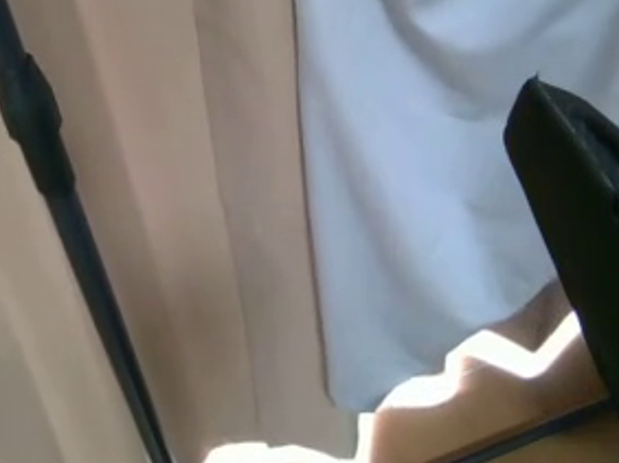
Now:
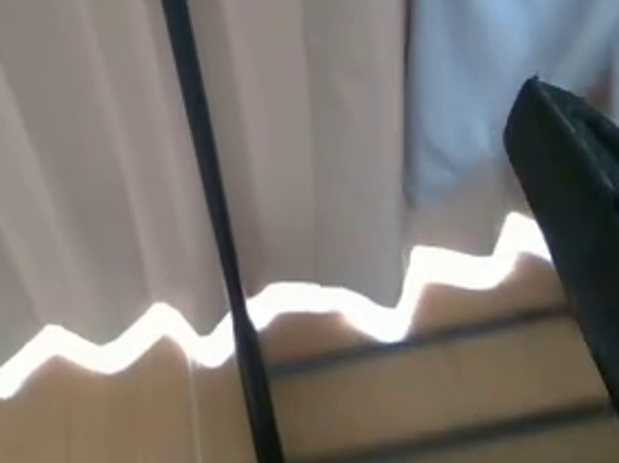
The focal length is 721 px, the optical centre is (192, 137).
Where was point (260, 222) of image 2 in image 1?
[192, 385]
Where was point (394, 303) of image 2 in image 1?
[350, 456]
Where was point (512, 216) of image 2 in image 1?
[459, 336]
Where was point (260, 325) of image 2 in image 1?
out of view
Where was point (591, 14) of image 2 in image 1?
hidden
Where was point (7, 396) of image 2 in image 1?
out of view
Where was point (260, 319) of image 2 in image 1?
out of view
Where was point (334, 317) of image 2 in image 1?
out of view
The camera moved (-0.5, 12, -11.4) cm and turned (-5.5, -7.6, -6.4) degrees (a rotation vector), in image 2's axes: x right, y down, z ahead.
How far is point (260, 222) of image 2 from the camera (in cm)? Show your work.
Match in image 1: (192, 385)
Lens distortion: small
Corrected for the turn = (192, 385) rotated by (5.5, 7.6, 6.4) degrees = (263, 315)
Shift in y = 315 - 222 = 93 px
Pixels from centre = 315 - 137 = 178 px
Depth = (focal length · move down - pixels from centre · move ahead) / shift = (721 · 12 - 178 · (-11.4)) / 93 = (8652 - (-2029.2)) / 93 = 10681.2 / 93 = 114.9 cm
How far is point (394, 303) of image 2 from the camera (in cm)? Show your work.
Match in image 1: (350, 456)
Lens distortion: small
Corrected for the turn = (350, 456) rotated by (5.5, 7.6, 6.4) degrees = (412, 406)
Shift in y = 406 - 303 = 103 px
Pixels from centre = 406 - 137 = 269 px
Depth = (focal length · move down - pixels from centre · move ahead) / shift = (721 · 12 - 269 · (-11.4)) / 103 = (8652 - (-3066.6)) / 103 = 11718.6 / 103 = 113.8 cm
